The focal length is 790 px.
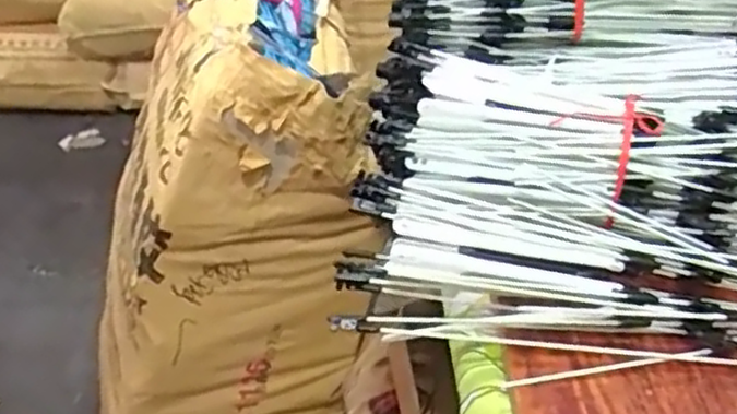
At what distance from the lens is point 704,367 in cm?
47.0

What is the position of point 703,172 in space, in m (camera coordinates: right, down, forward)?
(0.225, -0.023, 0.508)

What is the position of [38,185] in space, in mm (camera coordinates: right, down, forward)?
(-848, -59, 2201)

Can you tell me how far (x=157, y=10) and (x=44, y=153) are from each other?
20.91 inches

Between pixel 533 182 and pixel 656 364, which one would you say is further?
pixel 533 182

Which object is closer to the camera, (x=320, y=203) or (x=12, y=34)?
(x=320, y=203)

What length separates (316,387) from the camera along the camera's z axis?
1093 millimetres

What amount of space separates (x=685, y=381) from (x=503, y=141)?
194 mm

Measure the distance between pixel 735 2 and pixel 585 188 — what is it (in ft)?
0.81

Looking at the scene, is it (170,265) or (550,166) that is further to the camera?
(170,265)

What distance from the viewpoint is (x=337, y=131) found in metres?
0.79

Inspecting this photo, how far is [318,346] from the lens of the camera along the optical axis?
3.420 feet

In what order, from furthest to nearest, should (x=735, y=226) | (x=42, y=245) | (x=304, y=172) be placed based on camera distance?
1. (x=42, y=245)
2. (x=304, y=172)
3. (x=735, y=226)

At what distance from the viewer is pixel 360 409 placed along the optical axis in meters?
0.89

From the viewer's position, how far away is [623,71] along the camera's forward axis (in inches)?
25.05

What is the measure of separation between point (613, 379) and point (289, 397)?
0.69 m

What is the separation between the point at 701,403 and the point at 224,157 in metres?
0.54

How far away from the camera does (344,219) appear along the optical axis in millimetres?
905

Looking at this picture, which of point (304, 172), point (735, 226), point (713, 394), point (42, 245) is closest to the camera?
point (713, 394)

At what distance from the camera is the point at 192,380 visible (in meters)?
1.00

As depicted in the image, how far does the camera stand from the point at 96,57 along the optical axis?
2389 mm

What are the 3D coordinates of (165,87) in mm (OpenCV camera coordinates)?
(-246, -147, 1015)

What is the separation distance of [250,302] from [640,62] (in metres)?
0.55
